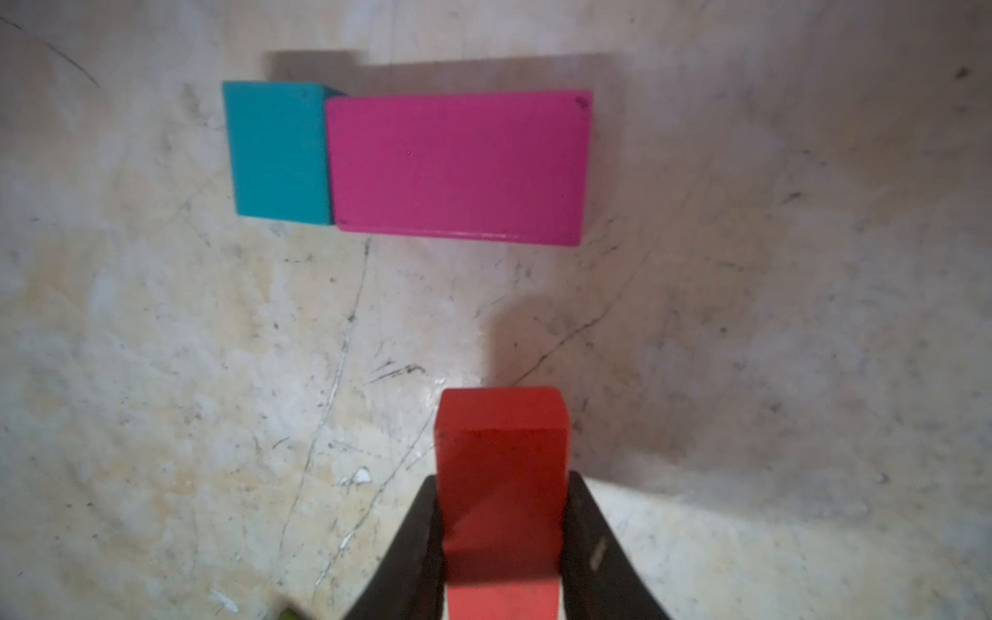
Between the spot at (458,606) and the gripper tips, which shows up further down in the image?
The spot at (458,606).
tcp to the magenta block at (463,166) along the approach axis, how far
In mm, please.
About 22 mm.
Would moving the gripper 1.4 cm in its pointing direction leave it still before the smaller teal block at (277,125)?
Yes.
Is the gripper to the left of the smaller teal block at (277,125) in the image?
No.
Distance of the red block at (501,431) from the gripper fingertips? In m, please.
About 0.029 m.
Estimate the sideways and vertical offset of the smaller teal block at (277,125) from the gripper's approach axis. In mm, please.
Left 57 mm and up 87 mm.
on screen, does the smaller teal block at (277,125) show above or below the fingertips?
Above.
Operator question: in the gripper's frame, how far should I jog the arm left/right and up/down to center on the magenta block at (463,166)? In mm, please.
Left 8 mm and up 79 mm.
